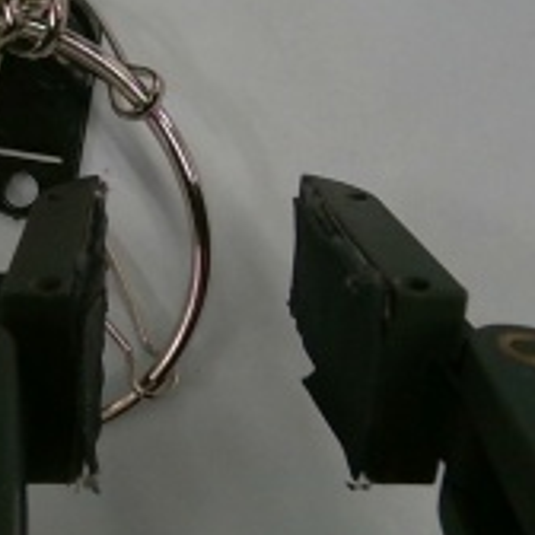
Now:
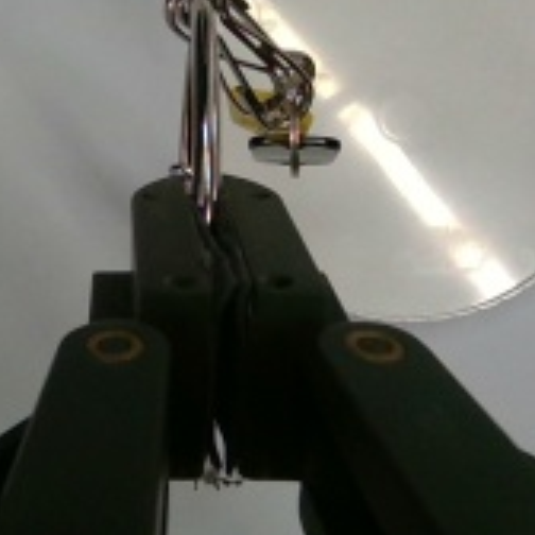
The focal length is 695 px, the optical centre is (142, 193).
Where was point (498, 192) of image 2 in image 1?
out of view
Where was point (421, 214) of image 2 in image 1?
out of view
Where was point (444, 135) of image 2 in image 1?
out of view
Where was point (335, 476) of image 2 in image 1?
on the gripper
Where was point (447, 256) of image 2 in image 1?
out of view
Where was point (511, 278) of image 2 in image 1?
out of view
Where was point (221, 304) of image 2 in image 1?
on the gripper
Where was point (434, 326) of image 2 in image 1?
out of view
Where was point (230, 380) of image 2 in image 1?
on the gripper
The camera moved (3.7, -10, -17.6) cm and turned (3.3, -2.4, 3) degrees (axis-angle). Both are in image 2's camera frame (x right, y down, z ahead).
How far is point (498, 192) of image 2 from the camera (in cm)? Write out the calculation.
Same point in image 1: out of view, so can't triangulate
Depth by eye ≈ 28.6 cm
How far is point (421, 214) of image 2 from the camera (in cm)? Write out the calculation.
Same point in image 1: out of view, so can't triangulate
Depth by eye ≈ 28.9 cm
